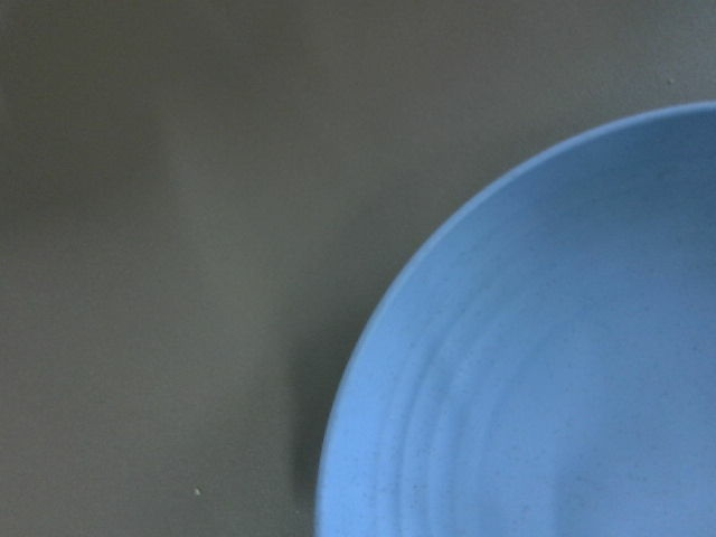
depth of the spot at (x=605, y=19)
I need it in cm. Around 17.1cm
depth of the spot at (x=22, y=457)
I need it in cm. Around 17.7cm
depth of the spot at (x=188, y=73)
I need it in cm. Around 18.4cm
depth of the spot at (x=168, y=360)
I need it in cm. Around 17.5cm
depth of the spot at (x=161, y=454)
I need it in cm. Around 17.3cm
